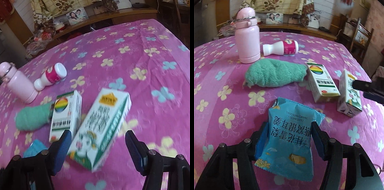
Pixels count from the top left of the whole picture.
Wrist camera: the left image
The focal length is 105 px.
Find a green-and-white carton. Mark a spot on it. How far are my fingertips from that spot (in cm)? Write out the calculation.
Where the fingertips would meet: at (98, 132), depth ≈ 12.9 cm
Green-and-white carton: at (102, 128), depth ≈ 13.2 cm
Ahead = object depth - fingertip depth = 13.2 - 12.9 = 0.3 cm
Right of the fingertips ≈ 0.6 cm
Down from the fingertips ≈ -0.5 cm
Total distance = √(ahead² + right² + down²) = √(0.3² + 0.6² + (-0.5)²) = 0.8 cm
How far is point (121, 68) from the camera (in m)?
0.235
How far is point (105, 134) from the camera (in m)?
0.127
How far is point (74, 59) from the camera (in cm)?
34.8
